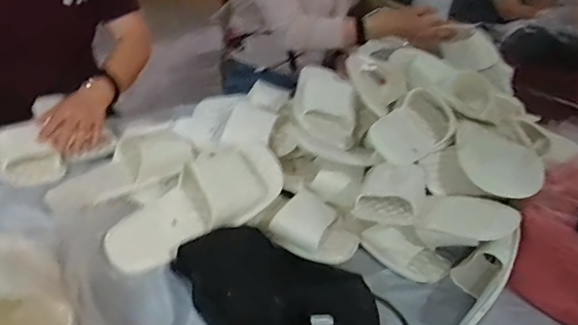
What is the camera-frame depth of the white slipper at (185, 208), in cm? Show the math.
Edge pixels: (104, 248), (278, 160)
Real span across the line of sight ≈ 28.0 cm
Span in pixels = √((278 - 104)² + (248 - 160)²) = 195 px
Focal length ≈ 480 px
Distance = focal length × real span / span in pixels = 480 × 28.0 / 195 = 68.9 cm
